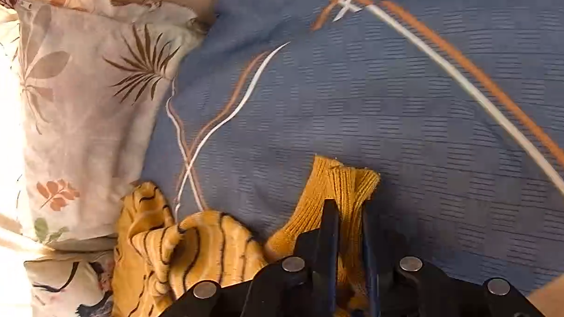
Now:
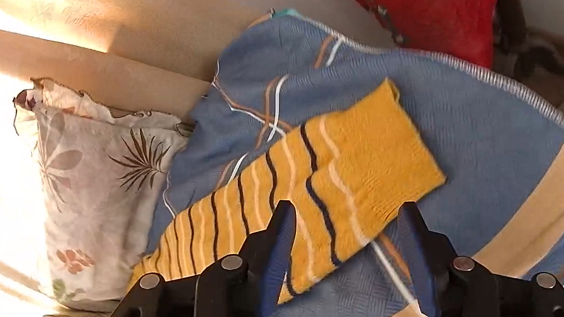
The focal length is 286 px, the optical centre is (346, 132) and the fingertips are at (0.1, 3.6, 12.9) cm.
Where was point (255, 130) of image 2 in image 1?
[314, 9]
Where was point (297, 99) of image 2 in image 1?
out of view
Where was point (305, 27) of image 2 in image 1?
out of view
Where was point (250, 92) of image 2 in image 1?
out of view
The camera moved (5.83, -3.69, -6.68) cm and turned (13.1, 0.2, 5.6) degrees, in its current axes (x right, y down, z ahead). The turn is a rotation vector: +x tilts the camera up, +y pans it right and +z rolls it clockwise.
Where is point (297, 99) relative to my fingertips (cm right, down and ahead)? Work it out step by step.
In image 1: out of view, so can't triangulate
Estimated depth ~ 22.0 cm
Right of the camera = (x - centre x) * depth / focal length = (297 - 346) * 22.0 / 286 = -3.8 cm
Down from the camera = (y - centre y) * depth / focal length = (99 - 132) * 22.0 / 286 = -2.5 cm
From the fingertips = (right, down, depth) - fingertips = (-3.8, -2.5, 22.0) - (0.1, 3.6, 12.9) = (-3.9, -6.1, 9.1) cm
Is that point where the fingertips would close? no
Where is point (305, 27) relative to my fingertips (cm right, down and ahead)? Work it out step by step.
In image 1: out of view, so can't triangulate
Estimated depth ~ 23.8 cm
Right of the camera ~ -3.6 cm
Down from the camera ~ -9.2 cm
From the fingertips = (right, down, depth) - fingertips = (-3.6, -9.2, 23.8) - (0.1, 3.6, 12.9) = (-3.7, -12.8, 10.9) cm
Is that point where the fingertips would close? no
